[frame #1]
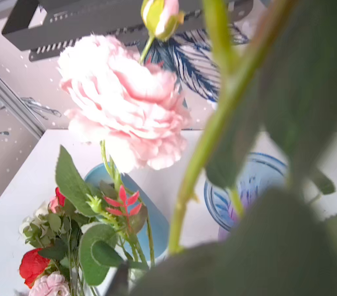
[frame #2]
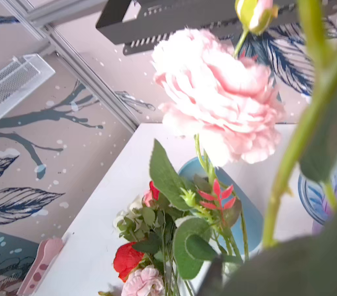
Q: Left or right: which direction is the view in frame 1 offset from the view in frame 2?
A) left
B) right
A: B) right
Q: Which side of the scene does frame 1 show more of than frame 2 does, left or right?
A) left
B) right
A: B) right
